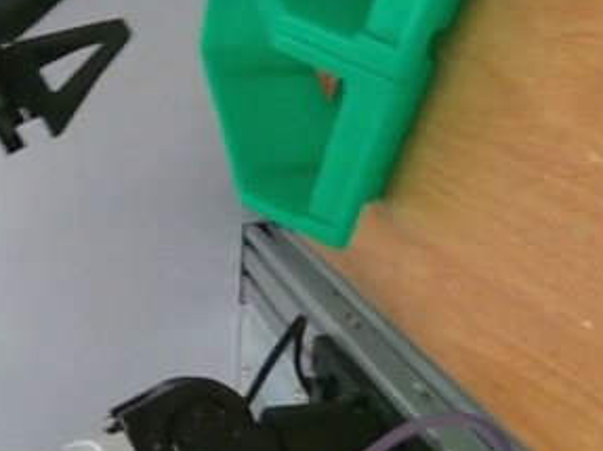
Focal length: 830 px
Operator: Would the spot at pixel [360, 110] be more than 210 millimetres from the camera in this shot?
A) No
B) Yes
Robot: B) Yes
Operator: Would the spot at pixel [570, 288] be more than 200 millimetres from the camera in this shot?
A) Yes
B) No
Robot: A) Yes
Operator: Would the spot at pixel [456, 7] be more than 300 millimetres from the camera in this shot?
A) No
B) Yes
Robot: B) Yes
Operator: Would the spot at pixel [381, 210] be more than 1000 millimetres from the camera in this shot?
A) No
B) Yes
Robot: A) No
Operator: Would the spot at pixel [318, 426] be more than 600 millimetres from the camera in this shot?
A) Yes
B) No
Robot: B) No
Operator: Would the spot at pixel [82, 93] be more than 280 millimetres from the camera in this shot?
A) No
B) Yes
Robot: B) Yes
